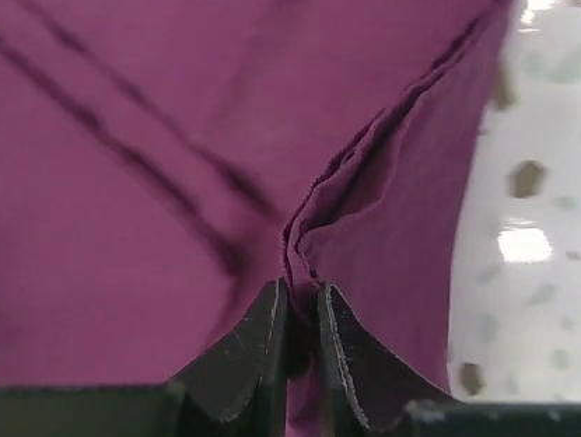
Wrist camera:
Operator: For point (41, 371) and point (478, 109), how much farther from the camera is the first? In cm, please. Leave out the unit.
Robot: 14.2
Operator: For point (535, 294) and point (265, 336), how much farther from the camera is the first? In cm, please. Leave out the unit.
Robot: 16.2
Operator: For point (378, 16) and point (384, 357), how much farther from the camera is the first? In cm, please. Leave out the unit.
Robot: 16.4
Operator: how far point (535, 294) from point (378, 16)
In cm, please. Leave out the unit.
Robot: 15.3
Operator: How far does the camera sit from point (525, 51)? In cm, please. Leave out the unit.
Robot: 23.4
